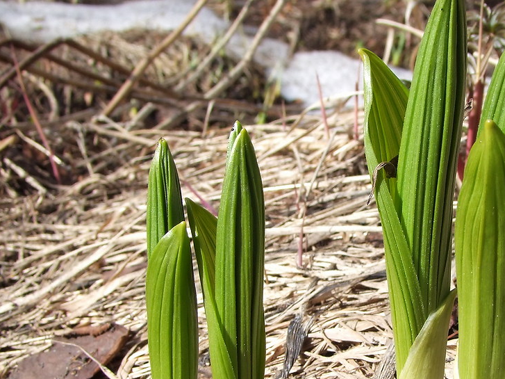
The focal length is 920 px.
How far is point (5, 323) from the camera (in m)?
0.442
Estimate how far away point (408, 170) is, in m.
0.260
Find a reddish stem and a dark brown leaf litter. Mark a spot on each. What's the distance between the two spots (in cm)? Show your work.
Reddish stem: at (472, 122), depth ~ 39.9 cm
Dark brown leaf litter: at (61, 366), depth ~ 40.0 cm
Offset in the image plane ~ 20.7 cm
Depth offset = 40.0 - 39.9 = 0.1 cm
Distance = sqrt(offset in the image plane**2 + depth offset**2) = sqrt(20.7**2 + 0.1**2) = 20.7 cm
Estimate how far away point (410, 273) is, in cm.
26.9
